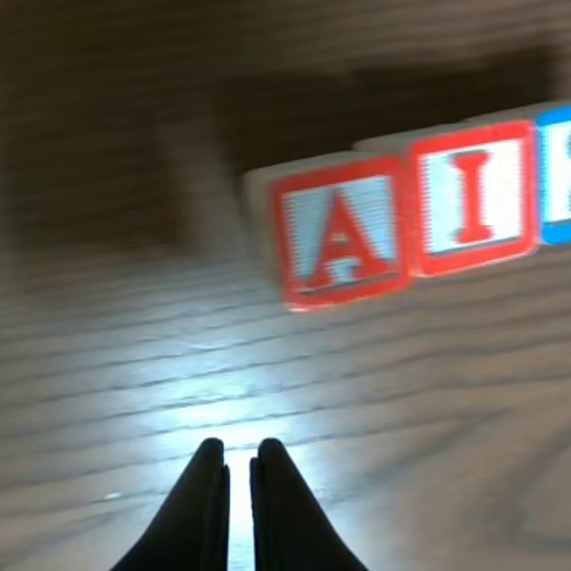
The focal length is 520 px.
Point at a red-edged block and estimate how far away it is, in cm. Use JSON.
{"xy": [473, 165], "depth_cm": 11.0}
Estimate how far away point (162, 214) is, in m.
0.132
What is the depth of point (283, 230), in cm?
10.7
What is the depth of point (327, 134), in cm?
13.3
